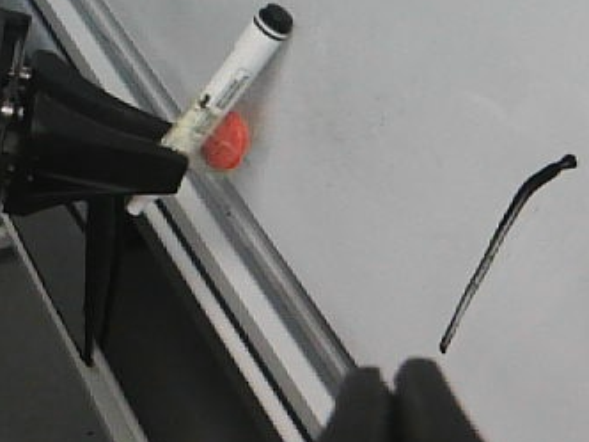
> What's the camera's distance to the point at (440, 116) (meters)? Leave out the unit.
0.300
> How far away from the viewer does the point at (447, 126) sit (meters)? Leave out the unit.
0.297
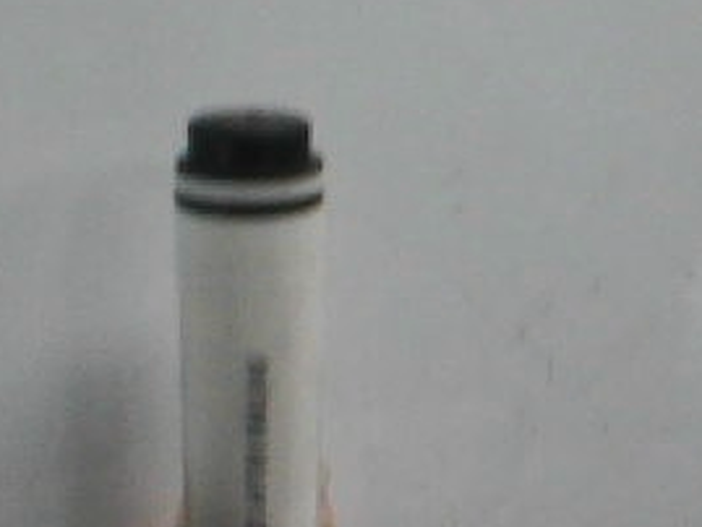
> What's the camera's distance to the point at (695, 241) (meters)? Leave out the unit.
0.185
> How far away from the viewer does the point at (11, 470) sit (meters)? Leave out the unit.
0.133
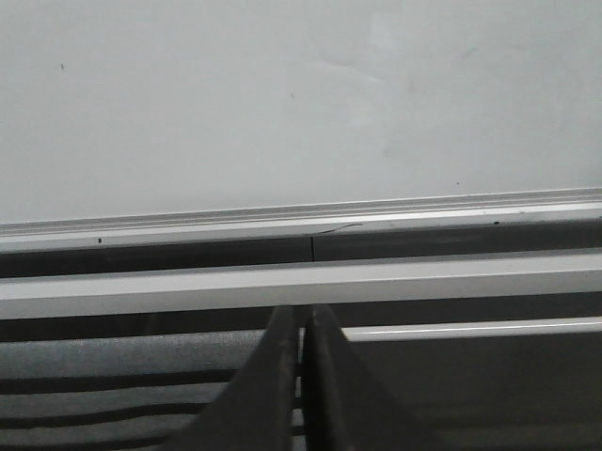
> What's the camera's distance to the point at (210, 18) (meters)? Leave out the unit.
0.190
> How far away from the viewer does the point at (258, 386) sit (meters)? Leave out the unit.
0.076
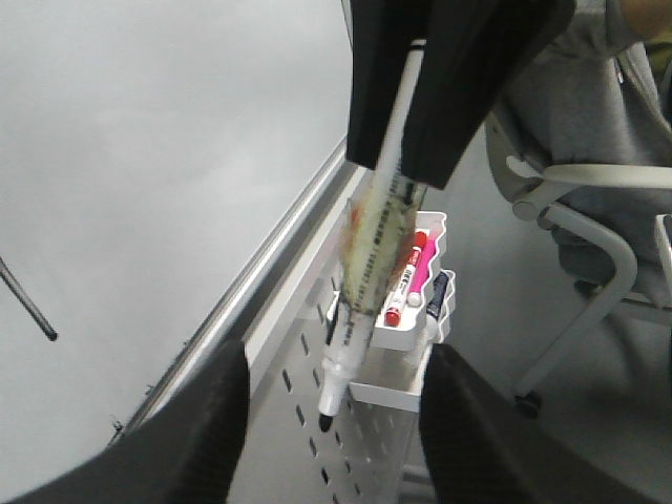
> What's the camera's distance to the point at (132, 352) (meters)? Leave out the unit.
0.243
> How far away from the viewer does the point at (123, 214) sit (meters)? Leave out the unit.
0.239
